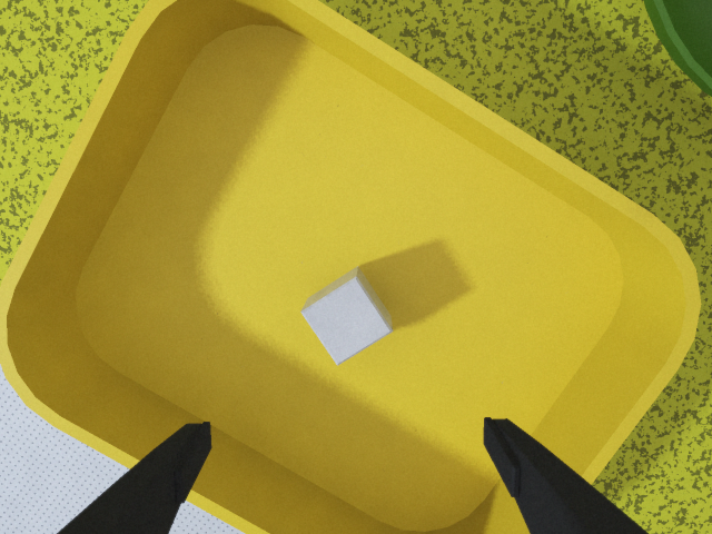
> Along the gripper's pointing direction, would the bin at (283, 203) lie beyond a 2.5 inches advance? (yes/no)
yes
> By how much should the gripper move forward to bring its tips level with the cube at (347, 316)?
4.8 inches
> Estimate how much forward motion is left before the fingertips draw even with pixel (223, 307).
6.1 inches
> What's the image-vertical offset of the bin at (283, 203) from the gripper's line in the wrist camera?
up by 1.9 inches
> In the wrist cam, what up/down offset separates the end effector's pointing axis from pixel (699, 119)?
up by 3.5 inches
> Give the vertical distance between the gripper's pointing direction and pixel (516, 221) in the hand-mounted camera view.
up by 1.5 inches
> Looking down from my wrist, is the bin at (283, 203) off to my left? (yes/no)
yes
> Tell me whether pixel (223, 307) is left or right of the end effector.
left
